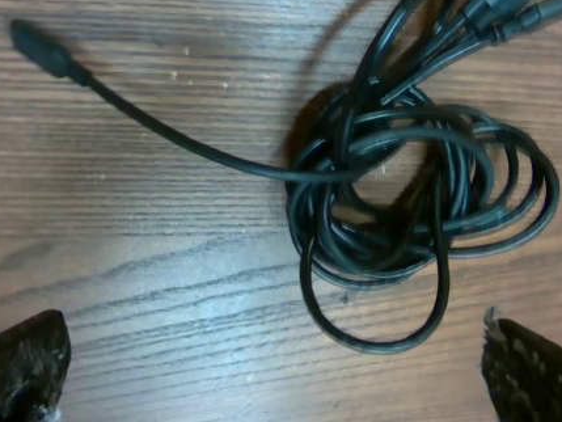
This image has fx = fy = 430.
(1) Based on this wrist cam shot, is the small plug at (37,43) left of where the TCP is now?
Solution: yep
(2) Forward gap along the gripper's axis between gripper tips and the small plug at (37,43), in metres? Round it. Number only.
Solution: 0.09
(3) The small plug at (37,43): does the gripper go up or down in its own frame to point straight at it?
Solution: up
